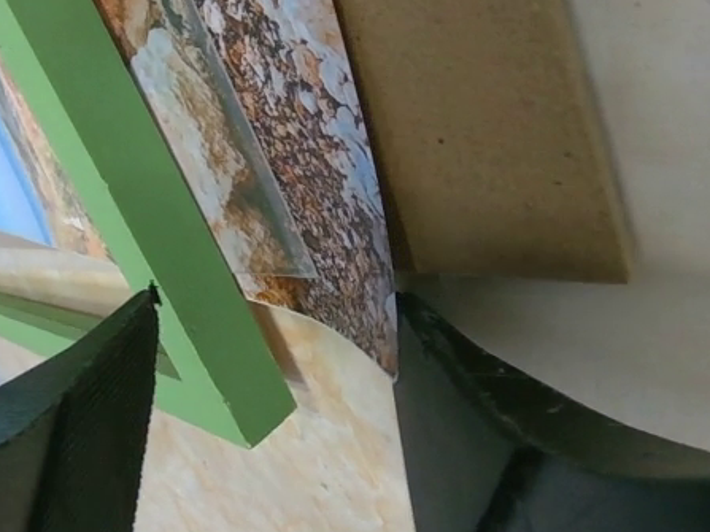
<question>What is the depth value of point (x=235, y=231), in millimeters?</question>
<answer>172 mm.</answer>
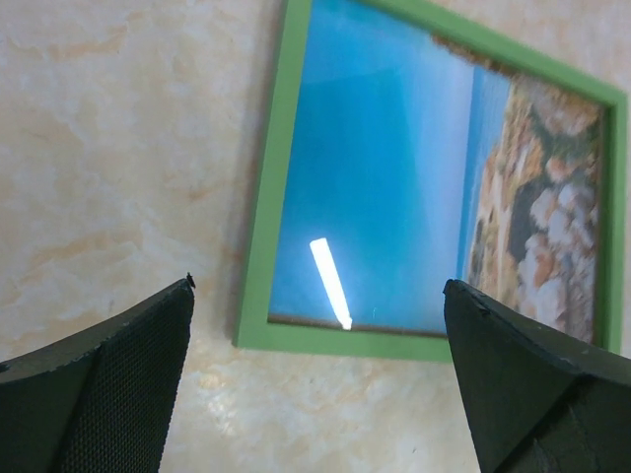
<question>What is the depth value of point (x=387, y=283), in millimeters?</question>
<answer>388 mm.</answer>
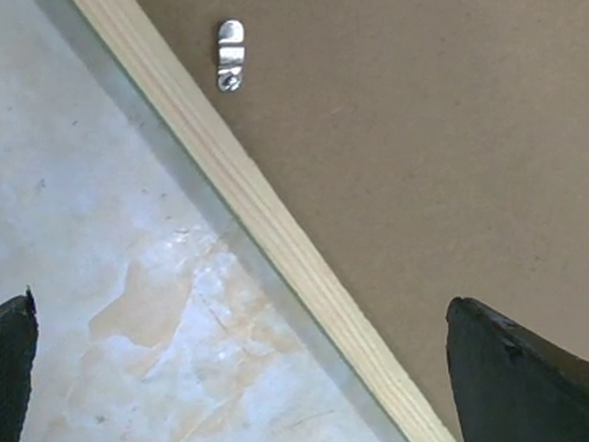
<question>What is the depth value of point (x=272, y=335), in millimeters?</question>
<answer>269 mm.</answer>
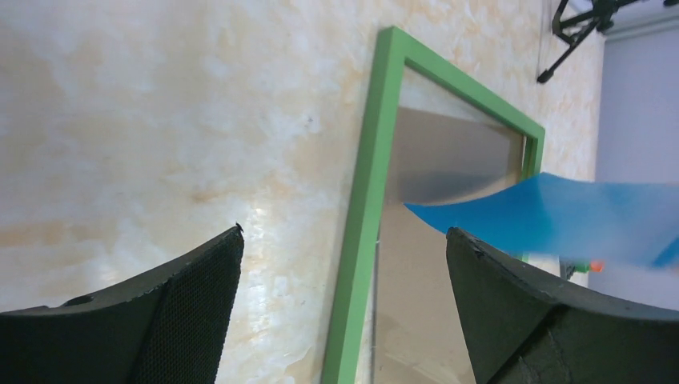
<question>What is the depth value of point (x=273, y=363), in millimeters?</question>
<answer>268 mm.</answer>
